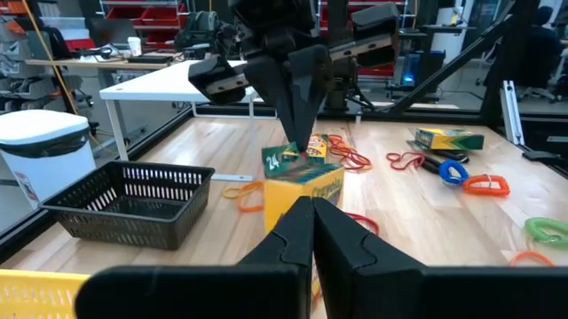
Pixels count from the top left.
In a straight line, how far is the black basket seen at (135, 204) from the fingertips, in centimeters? Roughly 35.7 centimeters
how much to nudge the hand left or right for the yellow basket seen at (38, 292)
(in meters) Left: 0.197 meters
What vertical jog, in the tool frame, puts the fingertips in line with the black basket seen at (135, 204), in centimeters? Down: 13.2 centimeters
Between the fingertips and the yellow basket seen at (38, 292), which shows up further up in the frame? The fingertips
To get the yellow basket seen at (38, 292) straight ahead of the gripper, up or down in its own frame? Down
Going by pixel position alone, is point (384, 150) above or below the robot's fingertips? Above
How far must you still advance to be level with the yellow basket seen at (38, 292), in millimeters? Roughly 71 millimeters
